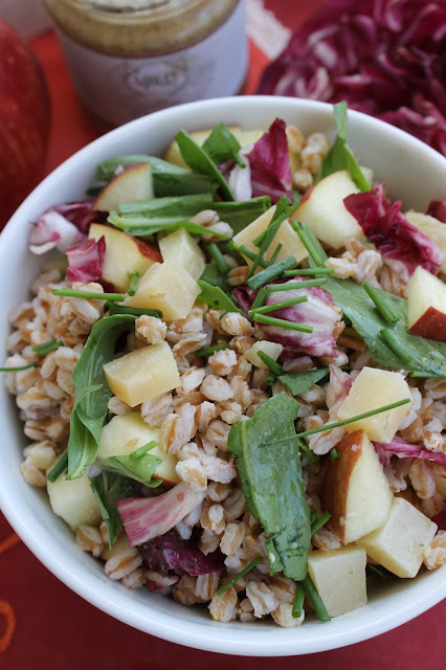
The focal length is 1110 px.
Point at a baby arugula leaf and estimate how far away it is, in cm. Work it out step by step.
Location: (274, 483)
Endpoints: (262, 405), (295, 579)
Size in the image = sqrt((295 - 262)**2 + (579 - 405)**2) = 177 px
Physical size ~ 5.1 cm
Depth = focal length * physical size / size in the image = 1110 * 5.1 / 177 = 32.0 cm
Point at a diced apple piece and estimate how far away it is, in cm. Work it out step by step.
Location: (356, 489)
Endpoints: (355, 431), (356, 539)
Size in the image = sqrt((356 - 355)**2 + (539 - 431)**2) = 108 px
Physical size ~ 3.1 cm
Depth = focal length * physical size / size in the image = 1110 * 3.1 / 108 = 31.9 cm
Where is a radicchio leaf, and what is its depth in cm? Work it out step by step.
Location: (299, 314)
Endpoints: (233, 290), (334, 337)
Size in the image = sqrt((334 - 233)**2 + (337 - 290)**2) = 111 px
Physical size ~ 3.3 cm
Depth = focal length * physical size / size in the image = 1110 * 3.3 / 111 = 33.0 cm
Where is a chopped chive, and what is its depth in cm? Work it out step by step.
Location: (341, 422)
Endpoints: (263, 446), (410, 400)
Size in the image = sqrt((410 - 263)**2 + (446 - 400)**2) = 154 px
Physical size ~ 4.4 cm
Depth = focal length * physical size / size in the image = 1110 * 4.4 / 154 = 31.7 cm
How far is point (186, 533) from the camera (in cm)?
33.0
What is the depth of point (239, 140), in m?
0.380
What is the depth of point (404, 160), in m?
0.376
